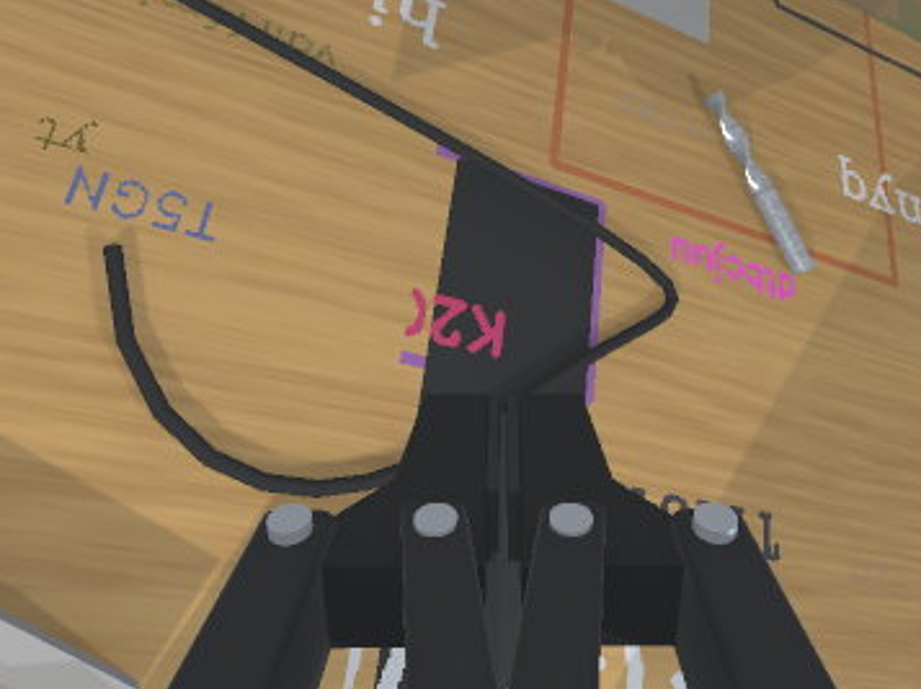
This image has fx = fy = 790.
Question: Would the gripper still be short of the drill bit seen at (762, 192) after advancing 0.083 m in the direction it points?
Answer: yes

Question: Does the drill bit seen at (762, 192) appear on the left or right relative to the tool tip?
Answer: right

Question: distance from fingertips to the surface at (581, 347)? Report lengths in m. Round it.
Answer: 0.11 m

